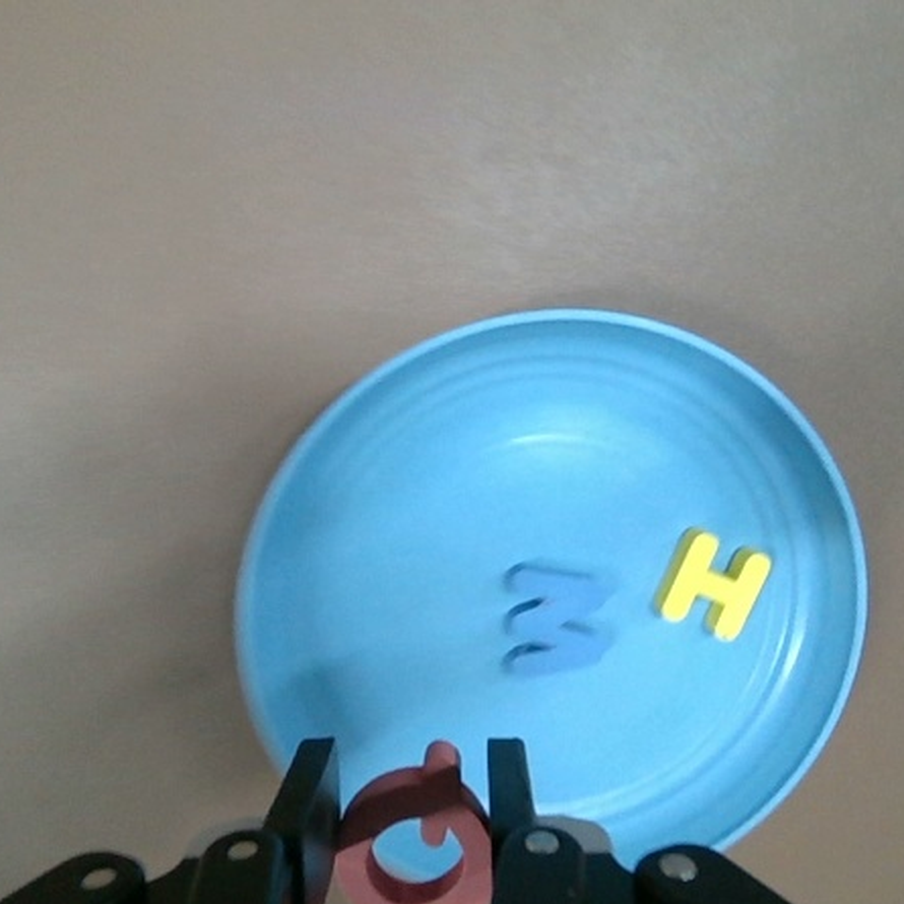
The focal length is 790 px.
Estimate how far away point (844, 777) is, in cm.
29.0
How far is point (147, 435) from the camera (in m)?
0.253
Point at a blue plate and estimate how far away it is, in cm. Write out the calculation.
Position in the image: (480, 563)
Opposite edges: (264, 501), (860, 645)
Span in the image = √((860 − 264)² + (645 − 501)²) = 613 px
Real span ≈ 19.4 cm
Depth = focal length × real span / span in the image = 790 × 19.4 / 613 = 25.0 cm
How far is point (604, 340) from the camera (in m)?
0.236
